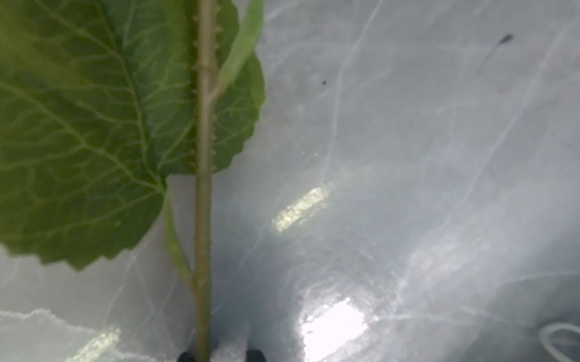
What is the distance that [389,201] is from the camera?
10.0 centimetres

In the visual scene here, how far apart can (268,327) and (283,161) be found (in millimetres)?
46

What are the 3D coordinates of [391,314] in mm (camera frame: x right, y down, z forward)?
(28, 37, 105)

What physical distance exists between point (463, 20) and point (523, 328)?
0.09 m

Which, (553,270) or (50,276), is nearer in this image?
(50,276)

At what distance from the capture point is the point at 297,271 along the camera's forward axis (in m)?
0.10

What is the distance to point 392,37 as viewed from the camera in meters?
0.09

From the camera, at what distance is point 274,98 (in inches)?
3.47

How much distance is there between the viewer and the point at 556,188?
11.0cm

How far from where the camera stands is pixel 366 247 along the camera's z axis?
0.10 metres

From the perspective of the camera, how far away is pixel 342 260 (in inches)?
3.90

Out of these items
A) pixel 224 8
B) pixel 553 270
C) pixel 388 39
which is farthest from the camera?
pixel 553 270

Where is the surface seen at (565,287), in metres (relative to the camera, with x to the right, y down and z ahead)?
(0.078, 0.029, 0.115)

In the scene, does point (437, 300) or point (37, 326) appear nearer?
point (37, 326)

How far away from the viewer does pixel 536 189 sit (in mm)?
109

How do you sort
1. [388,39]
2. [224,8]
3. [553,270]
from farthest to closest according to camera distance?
[553,270] > [388,39] > [224,8]

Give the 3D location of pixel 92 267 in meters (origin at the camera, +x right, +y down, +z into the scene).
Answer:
(-0.055, 0.023, 0.083)

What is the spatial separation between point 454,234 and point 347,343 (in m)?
0.04

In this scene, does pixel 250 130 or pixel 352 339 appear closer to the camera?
pixel 250 130

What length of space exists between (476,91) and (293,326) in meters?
0.08

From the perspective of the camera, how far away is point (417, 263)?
10.4 cm

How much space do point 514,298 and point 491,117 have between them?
0.166 feet

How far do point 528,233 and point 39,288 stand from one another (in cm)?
14.0
